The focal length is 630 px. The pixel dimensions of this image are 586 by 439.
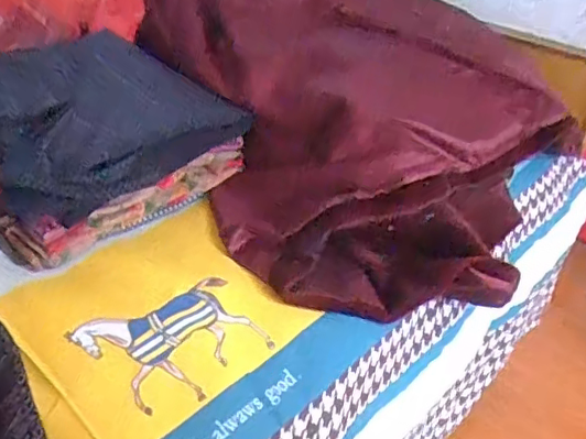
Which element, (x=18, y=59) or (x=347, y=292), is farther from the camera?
(x=18, y=59)

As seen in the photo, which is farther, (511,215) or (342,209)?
(511,215)

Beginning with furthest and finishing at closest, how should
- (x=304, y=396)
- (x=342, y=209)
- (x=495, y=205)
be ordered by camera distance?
(x=495, y=205) → (x=342, y=209) → (x=304, y=396)

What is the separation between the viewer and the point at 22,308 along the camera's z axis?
2.023 feet

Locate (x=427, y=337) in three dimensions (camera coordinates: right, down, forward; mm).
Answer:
(156, 137, 751)

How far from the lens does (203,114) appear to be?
0.799 meters

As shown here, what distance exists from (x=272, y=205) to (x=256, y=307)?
134 millimetres

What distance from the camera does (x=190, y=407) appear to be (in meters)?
0.565

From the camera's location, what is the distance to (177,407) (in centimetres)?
56.2

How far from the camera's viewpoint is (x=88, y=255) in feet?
2.290

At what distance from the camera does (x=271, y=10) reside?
2.660 feet

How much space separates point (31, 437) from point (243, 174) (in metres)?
0.412

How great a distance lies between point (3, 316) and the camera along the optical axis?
0.600 meters

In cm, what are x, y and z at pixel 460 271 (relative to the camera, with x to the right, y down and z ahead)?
(18.2, 5.7, 70.5)

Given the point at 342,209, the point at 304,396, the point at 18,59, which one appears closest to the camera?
the point at 304,396

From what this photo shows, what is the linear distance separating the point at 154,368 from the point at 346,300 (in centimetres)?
22.0

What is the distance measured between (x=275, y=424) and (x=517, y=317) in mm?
520

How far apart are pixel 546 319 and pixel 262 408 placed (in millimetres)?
998

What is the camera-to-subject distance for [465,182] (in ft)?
2.414

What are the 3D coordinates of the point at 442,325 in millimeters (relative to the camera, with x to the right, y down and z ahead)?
(177, 126, 770)

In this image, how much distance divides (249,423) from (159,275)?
0.646ft

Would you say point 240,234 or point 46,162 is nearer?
point 46,162

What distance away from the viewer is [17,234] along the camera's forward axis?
27.19 inches
